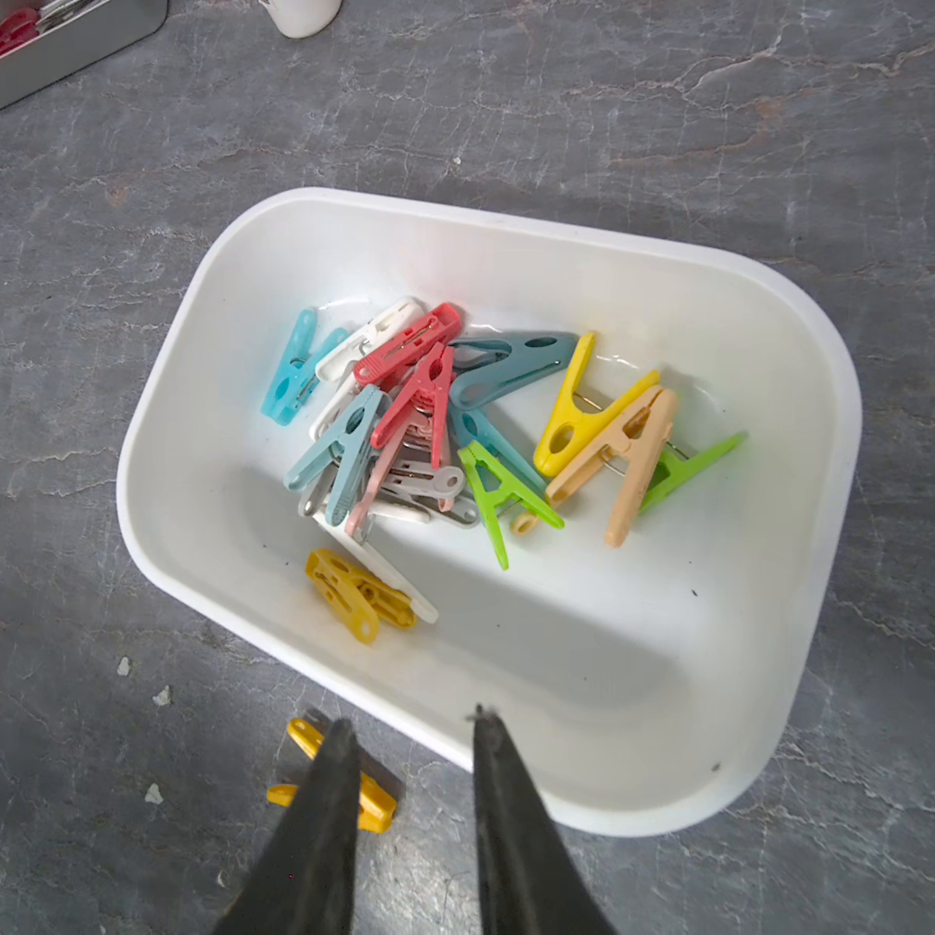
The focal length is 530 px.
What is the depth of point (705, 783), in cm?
13.6
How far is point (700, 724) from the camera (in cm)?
17.3
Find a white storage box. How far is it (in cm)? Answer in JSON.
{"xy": [164, 389], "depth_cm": 22.6}
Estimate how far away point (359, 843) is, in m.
0.22
